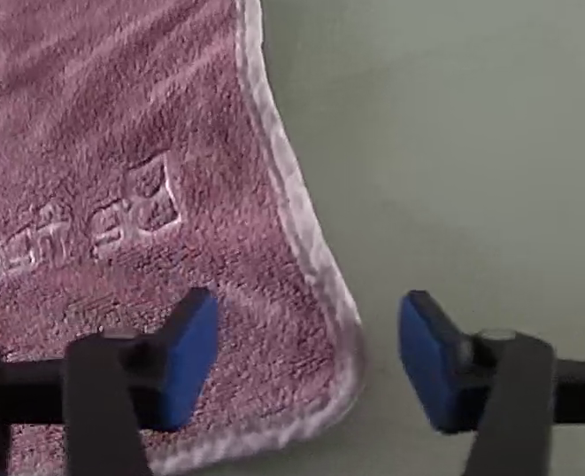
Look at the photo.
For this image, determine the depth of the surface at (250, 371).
17.3 cm.
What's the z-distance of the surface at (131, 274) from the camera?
19.2 cm.
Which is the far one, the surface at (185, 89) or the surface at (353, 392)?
The surface at (185, 89).
